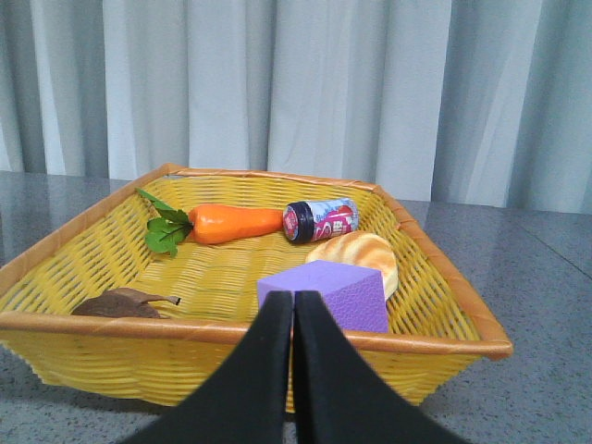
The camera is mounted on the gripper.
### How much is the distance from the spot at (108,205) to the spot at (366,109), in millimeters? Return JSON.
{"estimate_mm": 464}

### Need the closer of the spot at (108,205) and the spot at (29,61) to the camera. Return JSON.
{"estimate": "spot at (108,205)"}

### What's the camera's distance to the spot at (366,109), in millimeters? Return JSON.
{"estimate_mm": 735}

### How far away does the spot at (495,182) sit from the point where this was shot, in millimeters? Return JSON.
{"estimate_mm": 751}

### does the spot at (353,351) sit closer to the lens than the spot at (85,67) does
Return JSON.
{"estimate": true}

